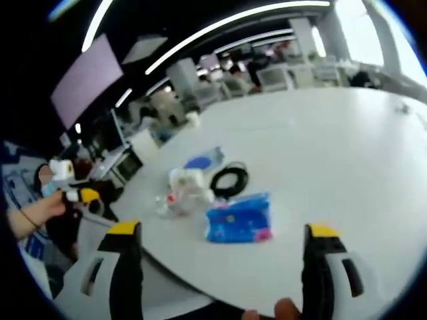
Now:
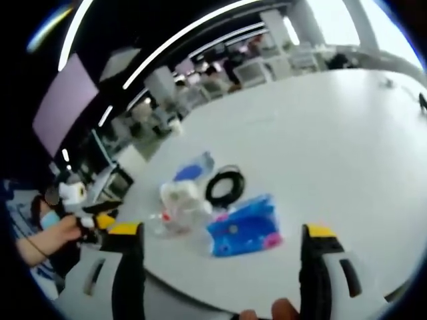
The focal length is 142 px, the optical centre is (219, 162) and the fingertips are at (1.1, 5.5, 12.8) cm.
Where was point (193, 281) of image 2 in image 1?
[185, 262]
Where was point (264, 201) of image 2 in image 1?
[263, 198]
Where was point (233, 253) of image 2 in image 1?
[226, 240]
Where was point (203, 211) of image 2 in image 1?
[206, 199]
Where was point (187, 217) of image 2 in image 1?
[190, 201]
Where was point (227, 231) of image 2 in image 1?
[225, 219]
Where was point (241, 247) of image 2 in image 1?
[234, 236]
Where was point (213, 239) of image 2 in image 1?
[209, 225]
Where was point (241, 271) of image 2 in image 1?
[230, 258]
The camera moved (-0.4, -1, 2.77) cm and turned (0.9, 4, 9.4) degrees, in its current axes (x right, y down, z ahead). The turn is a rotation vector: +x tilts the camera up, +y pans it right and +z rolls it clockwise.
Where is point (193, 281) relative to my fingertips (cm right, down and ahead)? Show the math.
Same point in image 1: (185, 262)
Lens distortion: too large to triangulate
Depth by eye ~ 20.0 cm
Right of the camera ~ -5.0 cm
Down from the camera ~ 23.1 cm
Offset = (right, down, depth) - fingertips = (-5.0, 23.1, 20.0) - (1.1, 5.5, 12.8) = (-6.1, 17.6, 7.2) cm
Between the fingers? no
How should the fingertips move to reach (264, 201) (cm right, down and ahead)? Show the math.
Same point in image 1: (263, 198)
Lens distortion: small
With the camera's turn undone = (263, 198) rotated by (-0.9, -4, -9.4) degrees = (258, 193)
Shift in y = 193 - 201 = -8 px, too small to triangulate
Depth by eye ~ 26.5 cm
Right of the camera ~ 8.9 cm
Down from the camera ~ 7.6 cm
Offset = (right, down, depth) - fingertips = (8.9, 7.6, 26.5) - (1.1, 5.5, 12.8) = (7.8, 2.1, 13.7) cm
Between the fingers? no
